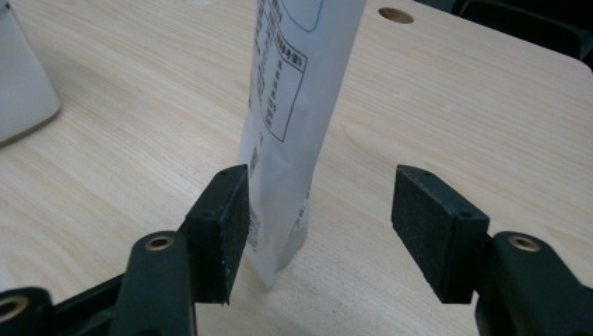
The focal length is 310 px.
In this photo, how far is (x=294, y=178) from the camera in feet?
0.270

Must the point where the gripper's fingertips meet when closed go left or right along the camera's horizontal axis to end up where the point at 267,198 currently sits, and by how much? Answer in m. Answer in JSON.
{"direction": "left", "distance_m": 0.017}

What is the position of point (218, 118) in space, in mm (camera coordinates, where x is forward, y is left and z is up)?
(219, 56, 36)

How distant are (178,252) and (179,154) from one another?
14.1cm

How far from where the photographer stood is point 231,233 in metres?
0.077

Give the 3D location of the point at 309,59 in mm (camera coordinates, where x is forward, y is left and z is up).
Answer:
(67, -3, 24)

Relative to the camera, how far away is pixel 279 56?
0.062 meters

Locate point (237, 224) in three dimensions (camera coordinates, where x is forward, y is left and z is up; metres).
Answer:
(0.082, 0.016, -0.015)

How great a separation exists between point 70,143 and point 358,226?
18.2cm

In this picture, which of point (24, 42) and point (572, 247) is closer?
point (24, 42)

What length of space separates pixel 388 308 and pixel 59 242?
0.535 feet

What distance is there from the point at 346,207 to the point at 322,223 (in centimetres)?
2.0

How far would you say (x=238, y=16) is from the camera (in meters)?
0.333

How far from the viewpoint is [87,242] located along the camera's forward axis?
148mm

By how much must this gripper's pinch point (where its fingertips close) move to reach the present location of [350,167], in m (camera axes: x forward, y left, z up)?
(0.095, -0.028, 0.007)

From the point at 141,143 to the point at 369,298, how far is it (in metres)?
0.163

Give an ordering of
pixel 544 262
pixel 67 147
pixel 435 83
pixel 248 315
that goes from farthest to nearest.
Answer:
pixel 435 83 → pixel 67 147 → pixel 248 315 → pixel 544 262

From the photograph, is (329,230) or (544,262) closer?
(544,262)

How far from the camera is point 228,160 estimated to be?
195 millimetres

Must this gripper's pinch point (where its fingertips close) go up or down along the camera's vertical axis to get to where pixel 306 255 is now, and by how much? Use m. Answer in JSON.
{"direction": "down", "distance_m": 0.040}

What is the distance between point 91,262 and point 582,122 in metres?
0.414

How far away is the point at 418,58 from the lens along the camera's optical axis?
1.093 ft

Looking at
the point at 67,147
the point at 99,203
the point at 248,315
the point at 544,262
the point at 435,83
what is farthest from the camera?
the point at 435,83

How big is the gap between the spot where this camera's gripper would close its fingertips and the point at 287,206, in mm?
32

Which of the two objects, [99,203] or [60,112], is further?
[60,112]

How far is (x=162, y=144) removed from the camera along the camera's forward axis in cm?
19.6

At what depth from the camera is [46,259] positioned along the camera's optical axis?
14.0 centimetres
